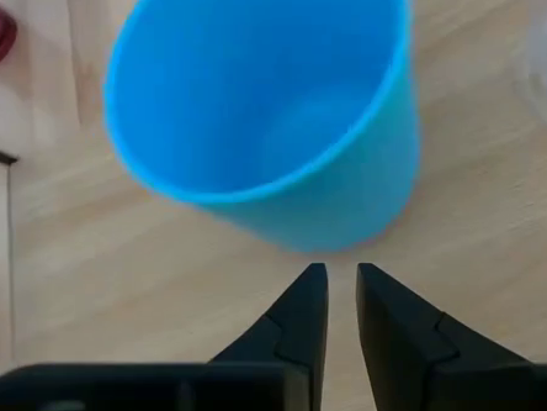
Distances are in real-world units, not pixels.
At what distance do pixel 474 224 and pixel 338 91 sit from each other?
3.10 inches

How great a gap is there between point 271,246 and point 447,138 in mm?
94

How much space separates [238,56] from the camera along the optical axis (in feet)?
0.470

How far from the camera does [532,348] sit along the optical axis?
13.7cm

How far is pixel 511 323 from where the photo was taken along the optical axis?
14.2 centimetres

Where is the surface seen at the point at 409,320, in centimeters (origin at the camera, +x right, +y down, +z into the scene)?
(2.5, 2.1, 7.1)

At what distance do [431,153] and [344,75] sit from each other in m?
0.053

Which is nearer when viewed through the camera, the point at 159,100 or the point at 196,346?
the point at 159,100

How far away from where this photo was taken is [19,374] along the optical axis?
37 millimetres

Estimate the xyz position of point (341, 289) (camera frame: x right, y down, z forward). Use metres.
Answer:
(0.030, 0.036, 0.171)

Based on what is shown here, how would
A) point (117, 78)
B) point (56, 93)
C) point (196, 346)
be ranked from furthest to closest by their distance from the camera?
point (56, 93) > point (196, 346) > point (117, 78)

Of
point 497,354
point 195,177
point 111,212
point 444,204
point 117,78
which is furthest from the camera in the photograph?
point 111,212

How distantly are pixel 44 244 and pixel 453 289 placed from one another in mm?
226

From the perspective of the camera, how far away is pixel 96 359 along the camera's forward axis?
210 millimetres

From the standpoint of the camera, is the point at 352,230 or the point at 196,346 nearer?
the point at 352,230

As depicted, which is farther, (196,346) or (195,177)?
(196,346)

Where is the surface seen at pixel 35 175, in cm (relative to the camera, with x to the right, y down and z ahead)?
(-15.0, -1.9, 26.7)

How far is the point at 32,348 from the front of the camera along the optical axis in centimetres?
22.8

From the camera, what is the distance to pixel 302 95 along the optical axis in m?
0.170

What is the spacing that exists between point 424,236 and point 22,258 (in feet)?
0.753

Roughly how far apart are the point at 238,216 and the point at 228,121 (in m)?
0.057

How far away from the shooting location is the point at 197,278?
200mm

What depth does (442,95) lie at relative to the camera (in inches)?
6.99
